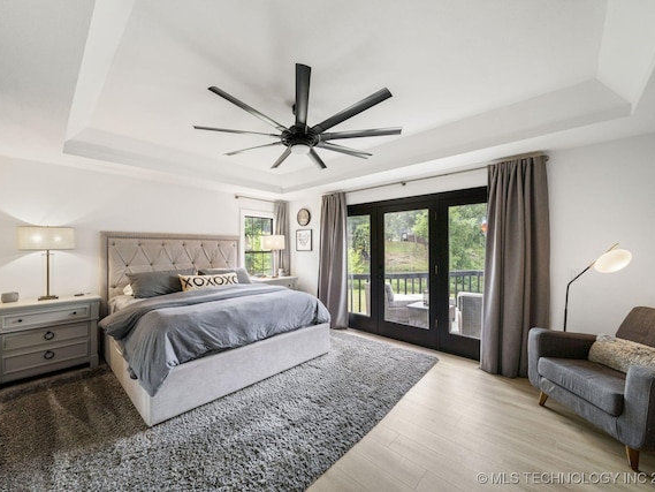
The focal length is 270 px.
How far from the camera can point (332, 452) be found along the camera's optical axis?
1.82m

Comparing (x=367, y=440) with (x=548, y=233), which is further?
(x=548, y=233)

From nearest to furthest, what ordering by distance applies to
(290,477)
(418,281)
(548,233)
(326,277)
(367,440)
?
(290,477), (367,440), (548,233), (418,281), (326,277)

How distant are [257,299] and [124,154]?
2331 mm

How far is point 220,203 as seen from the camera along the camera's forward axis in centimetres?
467

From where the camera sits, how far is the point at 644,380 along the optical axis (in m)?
1.69

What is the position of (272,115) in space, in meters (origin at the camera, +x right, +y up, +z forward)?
(-0.56, 1.29, 2.65)

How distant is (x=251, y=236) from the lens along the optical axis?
5.23m

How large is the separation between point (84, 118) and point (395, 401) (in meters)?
3.84

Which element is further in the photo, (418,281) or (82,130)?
(418,281)

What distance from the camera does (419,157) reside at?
3255mm

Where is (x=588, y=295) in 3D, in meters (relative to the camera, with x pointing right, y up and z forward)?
(2.56, -0.49, 2.77)

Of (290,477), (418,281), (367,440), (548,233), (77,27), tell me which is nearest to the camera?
(77,27)

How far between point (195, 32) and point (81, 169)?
2.83 metres

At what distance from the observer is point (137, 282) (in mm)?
3227

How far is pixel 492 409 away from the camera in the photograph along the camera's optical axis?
241 centimetres

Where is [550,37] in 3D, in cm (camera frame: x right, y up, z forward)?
(141, 132, 177)

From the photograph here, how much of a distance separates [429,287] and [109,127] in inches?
171

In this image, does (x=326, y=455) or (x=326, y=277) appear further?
(x=326, y=277)

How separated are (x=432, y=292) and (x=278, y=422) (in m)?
2.61

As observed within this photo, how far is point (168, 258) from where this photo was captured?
394 cm

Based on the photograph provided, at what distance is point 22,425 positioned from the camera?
1.93m

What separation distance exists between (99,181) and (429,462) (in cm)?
458
